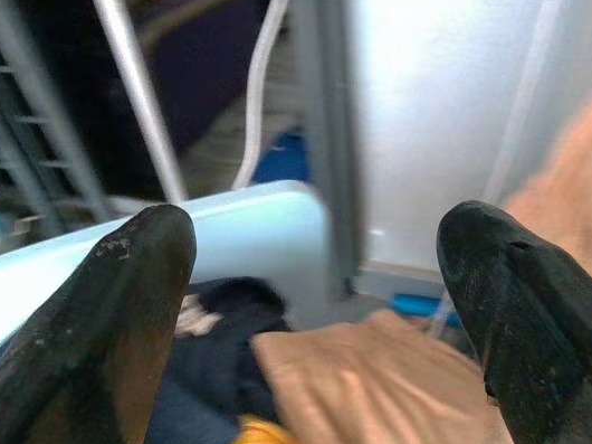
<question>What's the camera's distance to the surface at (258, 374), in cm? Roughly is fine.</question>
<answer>22cm.</answer>
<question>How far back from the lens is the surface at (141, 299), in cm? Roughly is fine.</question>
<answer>7cm.</answer>
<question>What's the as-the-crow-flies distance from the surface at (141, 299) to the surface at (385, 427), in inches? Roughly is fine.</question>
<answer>6in.</answer>
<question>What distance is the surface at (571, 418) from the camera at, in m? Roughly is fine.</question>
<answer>0.06m.</answer>
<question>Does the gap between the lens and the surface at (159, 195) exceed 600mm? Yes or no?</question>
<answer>Yes.</answer>
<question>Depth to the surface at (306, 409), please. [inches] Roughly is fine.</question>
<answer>7in.</answer>
